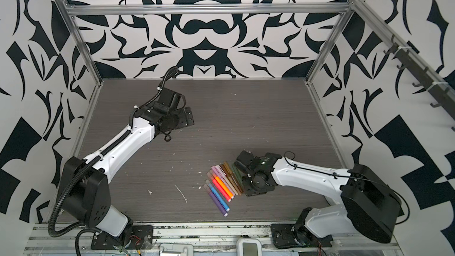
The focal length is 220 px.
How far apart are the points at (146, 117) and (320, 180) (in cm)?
44.4
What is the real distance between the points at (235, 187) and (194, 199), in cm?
16.3
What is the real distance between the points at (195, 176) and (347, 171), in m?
0.545
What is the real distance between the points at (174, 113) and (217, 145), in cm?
31.6
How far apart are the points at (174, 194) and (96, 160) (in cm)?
47.9
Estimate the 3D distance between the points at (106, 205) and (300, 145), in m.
0.817
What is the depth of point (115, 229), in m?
0.610
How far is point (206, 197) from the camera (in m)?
0.836
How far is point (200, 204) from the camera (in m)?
0.825
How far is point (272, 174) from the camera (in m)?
0.595
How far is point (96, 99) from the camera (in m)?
1.188
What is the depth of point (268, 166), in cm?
61.2
